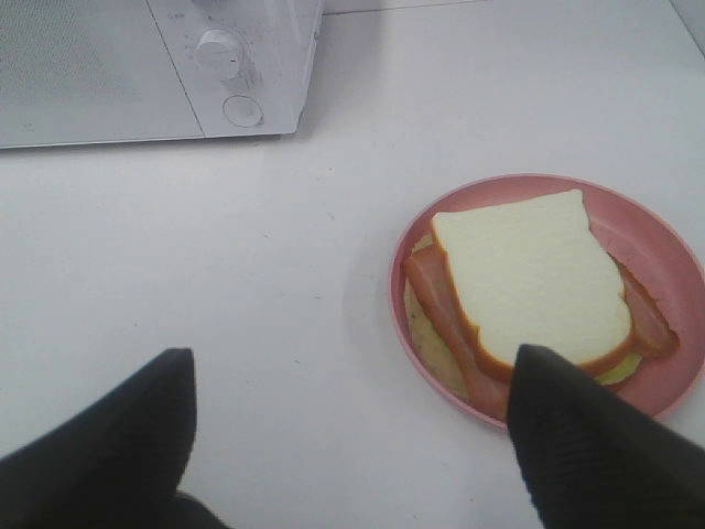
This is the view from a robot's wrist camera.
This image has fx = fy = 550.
<question>Suppose the right side of the image were blacked out. Would the part of the whole plate seen at (x=661, y=238) be hidden?</question>
<answer>yes</answer>
<question>Would tapping the whole plate seen at (x=661, y=238) from the right move it closer to the middle of the image?</question>
<answer>yes</answer>
